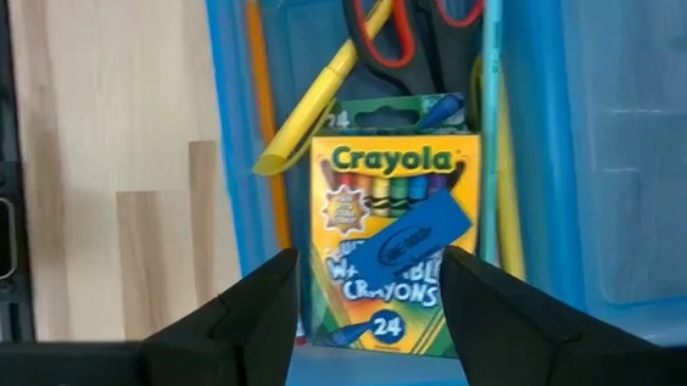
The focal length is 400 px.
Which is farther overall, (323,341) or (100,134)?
(100,134)

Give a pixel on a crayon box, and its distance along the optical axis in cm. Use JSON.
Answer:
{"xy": [342, 244], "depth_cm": 17.5}

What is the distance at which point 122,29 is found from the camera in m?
0.21

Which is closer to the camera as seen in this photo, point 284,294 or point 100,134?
point 284,294

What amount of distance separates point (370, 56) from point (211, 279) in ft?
0.47

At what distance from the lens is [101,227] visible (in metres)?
0.22

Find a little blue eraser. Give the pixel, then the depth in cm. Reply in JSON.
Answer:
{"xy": [422, 234], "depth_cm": 16.5}

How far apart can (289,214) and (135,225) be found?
8.9cm

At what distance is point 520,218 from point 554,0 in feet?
0.32

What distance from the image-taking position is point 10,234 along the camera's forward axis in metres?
0.20

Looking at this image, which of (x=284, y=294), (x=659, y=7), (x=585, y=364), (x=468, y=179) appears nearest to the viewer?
(x=585, y=364)

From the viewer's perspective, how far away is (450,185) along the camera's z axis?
0.538 ft

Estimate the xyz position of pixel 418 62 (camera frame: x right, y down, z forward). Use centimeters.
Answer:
(3.5, -6.1, 18.6)

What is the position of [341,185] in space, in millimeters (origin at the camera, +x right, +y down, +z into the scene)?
(-1, -3, 174)

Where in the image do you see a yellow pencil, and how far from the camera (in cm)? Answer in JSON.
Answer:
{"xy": [312, 102], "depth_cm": 19.4}

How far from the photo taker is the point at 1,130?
217mm

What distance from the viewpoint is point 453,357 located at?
0.570 ft

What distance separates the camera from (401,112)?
7.44 inches

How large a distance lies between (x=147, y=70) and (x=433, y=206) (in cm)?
16.7

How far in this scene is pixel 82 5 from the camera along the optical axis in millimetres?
212
